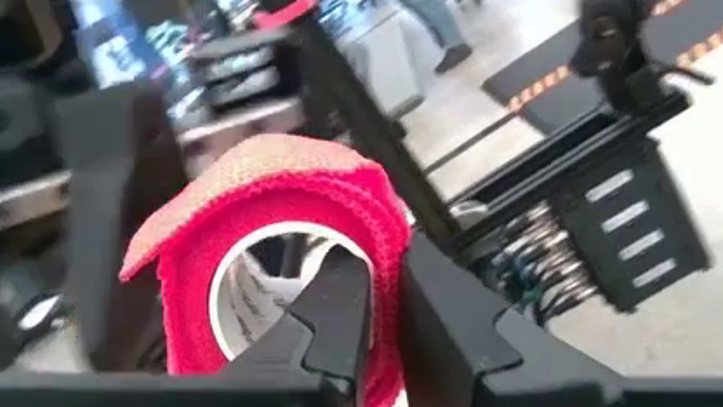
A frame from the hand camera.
Tell me the distance from the viewpoint to the point at [708, 60]. I need it in centimetres. Just the number.
=> 215.4
does the point at [329, 113] sit further than 20 centimeters away from the lens
=> yes
Say the depth of the point at [39, 108]. I need it in centimetres. Just the number.
=> 15.7
the depth at the point at [614, 336]? I need it in centimetres. Just the number.
=> 149.0
camera to the point at [205, 195] distance pls
I need it in centimetres. Just the number.
=> 9.2
